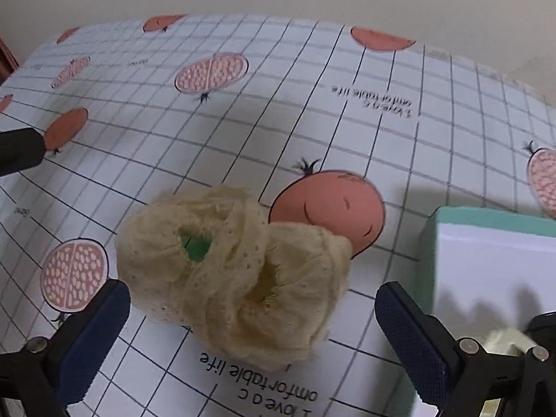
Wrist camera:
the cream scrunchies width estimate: 2.8 inches
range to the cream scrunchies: 4.8 inches
